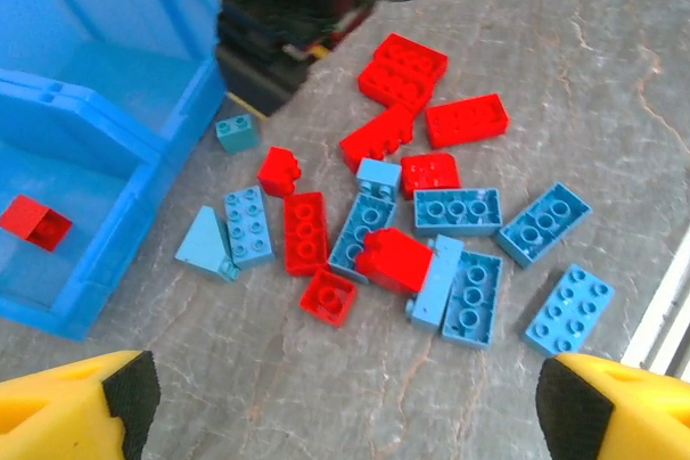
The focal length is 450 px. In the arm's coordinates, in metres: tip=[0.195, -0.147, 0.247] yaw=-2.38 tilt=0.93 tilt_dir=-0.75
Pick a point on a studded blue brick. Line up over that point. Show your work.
Studded blue brick: pixel (247, 222)
Going straight down, the gripper lands at: (385, 417)
Gap right in the picture ≈ -0.104 m
Gap up in the picture ≈ 0.145 m
Picture right, in the arm's axes = (cos(yaw), sin(yaw)) = (cos(-2.38), sin(-2.38)) = (-0.724, -0.690)
Picture up, in the arm's axes = (-sin(yaw), cos(yaw)) = (0.690, -0.724)
Move = gap right × picture right + gap up × picture up = -0.104 × (-0.724, -0.690) + 0.145 × (0.690, -0.724) = (0.175, -0.033) m
Target = tip + move = (0.195, -0.147) + (0.175, -0.033) = (0.370, -0.180) m
Distance to move = √(0.175² + (-0.033)²) = 0.178 m
Lined up before moving (within 0.02 m)? 0.178 ≥ 0.02, so no
